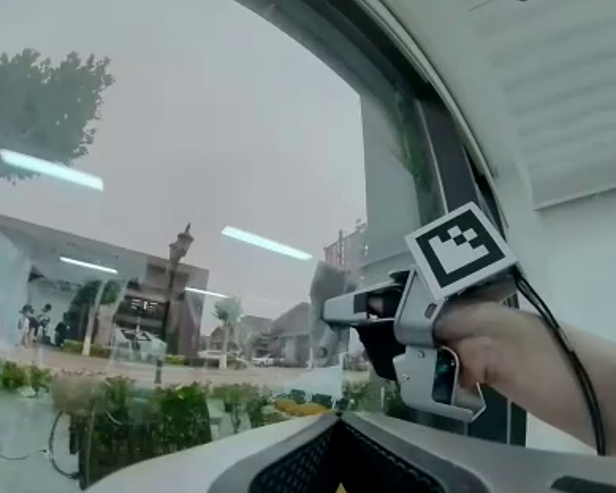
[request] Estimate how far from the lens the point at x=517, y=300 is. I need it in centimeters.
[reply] 114.9cm
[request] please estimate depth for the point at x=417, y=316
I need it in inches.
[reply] 6.1in
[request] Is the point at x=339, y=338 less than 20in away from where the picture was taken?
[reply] yes
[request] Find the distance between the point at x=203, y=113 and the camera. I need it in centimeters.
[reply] 56.9cm
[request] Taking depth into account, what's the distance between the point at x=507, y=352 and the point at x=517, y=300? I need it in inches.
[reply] 62.0in
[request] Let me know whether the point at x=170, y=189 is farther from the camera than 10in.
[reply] yes
